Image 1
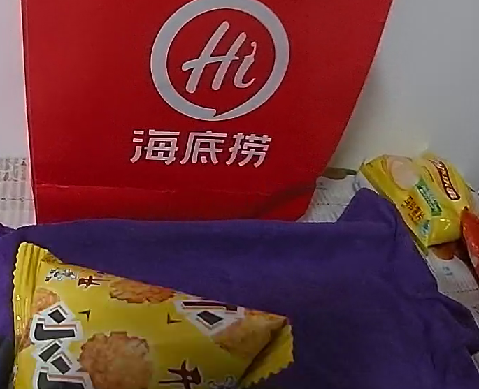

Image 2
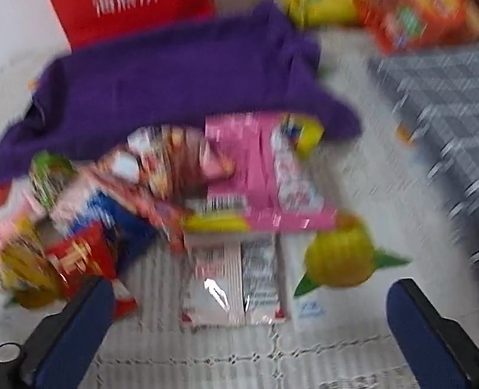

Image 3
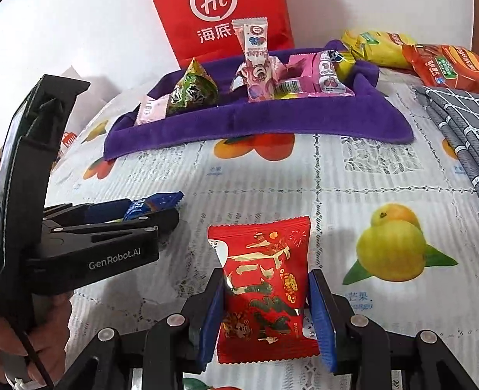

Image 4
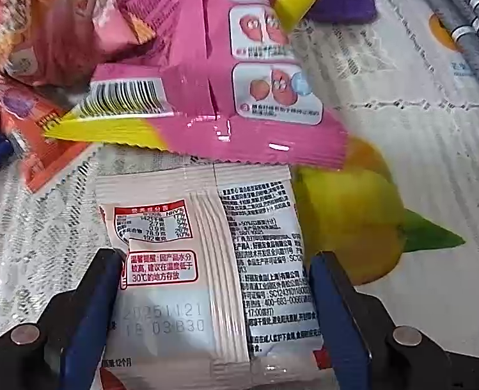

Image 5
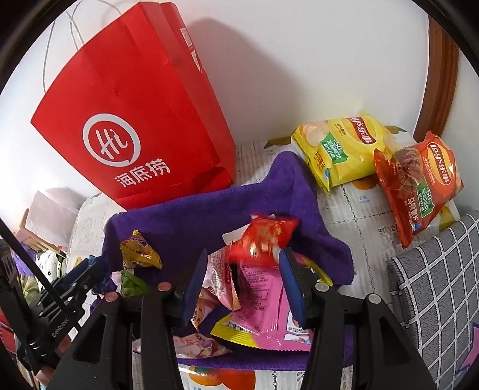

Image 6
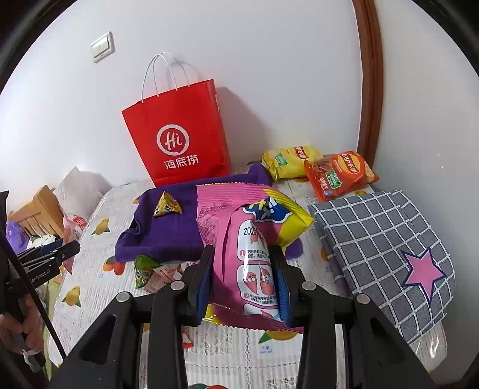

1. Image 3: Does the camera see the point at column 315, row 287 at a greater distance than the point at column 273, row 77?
No.
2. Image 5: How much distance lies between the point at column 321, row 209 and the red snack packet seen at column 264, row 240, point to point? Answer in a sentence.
A string stretched from the point at column 321, row 209 to the red snack packet seen at column 264, row 240 would measure 110 millimeters.
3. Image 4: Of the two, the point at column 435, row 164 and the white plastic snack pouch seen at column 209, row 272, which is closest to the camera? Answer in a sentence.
Of the point at column 435, row 164 and the white plastic snack pouch seen at column 209, row 272, the camera is closer to the white plastic snack pouch seen at column 209, row 272.
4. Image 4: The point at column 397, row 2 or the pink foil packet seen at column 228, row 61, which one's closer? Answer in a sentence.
When the pink foil packet seen at column 228, row 61 and the point at column 397, row 2 are compared by distance to the camera, the closer is the pink foil packet seen at column 228, row 61.
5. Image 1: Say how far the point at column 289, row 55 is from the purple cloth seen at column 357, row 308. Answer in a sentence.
The straight-line distance between the point at column 289, row 55 and the purple cloth seen at column 357, row 308 is 201 millimeters.
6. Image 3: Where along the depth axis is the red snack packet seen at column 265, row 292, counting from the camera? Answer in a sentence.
From the lens, the red snack packet seen at column 265, row 292 is about 98 millimeters away.
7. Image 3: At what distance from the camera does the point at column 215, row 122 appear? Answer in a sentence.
Looking through the camera, the point at column 215, row 122 is about 249 millimeters away.
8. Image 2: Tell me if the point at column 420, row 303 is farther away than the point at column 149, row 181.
No.
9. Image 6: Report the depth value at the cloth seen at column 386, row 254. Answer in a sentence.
The cloth seen at column 386, row 254 is at a depth of 245 millimeters.
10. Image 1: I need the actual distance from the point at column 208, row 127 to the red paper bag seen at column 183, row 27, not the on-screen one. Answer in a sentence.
A string stretched from the point at column 208, row 127 to the red paper bag seen at column 183, row 27 would measure 72 millimeters.
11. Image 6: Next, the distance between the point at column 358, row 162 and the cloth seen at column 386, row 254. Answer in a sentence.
From the point at column 358, row 162 to the cloth seen at column 386, row 254 it is 254 millimeters.
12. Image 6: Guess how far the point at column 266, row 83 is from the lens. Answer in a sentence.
The distance from the camera to the point at column 266, row 83 comes out to 429 millimeters.
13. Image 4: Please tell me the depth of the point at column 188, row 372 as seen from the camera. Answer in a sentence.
Along the camera's viewing axis, the point at column 188, row 372 is 99 millimeters out.
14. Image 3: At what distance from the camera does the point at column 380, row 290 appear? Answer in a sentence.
The depth at the point at column 380, row 290 is 117 millimeters.
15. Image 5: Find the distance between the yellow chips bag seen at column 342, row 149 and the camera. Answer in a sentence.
The range from the camera to the yellow chips bag seen at column 342, row 149 is 206 millimeters.
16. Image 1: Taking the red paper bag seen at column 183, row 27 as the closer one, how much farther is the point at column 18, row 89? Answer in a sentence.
Measured from the camera, the point at column 18, row 89 sits behind the red paper bag seen at column 183, row 27 by 102 millimeters.
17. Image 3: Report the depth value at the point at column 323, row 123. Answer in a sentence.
From the lens, the point at column 323, row 123 is about 217 millimeters away.
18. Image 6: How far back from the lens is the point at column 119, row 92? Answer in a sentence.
The distance from the camera to the point at column 119, row 92 is 392 millimeters.
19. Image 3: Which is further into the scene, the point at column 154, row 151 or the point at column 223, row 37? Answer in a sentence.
Between the point at column 154, row 151 and the point at column 223, row 37, the one lying at greater depth is the point at column 223, row 37.
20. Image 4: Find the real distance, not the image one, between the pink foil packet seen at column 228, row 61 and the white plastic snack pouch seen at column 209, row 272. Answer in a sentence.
A string stretched from the pink foil packet seen at column 228, row 61 to the white plastic snack pouch seen at column 209, row 272 would measure 63 millimeters.
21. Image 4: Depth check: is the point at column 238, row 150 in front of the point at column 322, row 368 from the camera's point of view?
No.
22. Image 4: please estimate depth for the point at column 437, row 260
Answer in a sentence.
The point at column 437, row 260 has a depth from the camera of 135 millimeters.
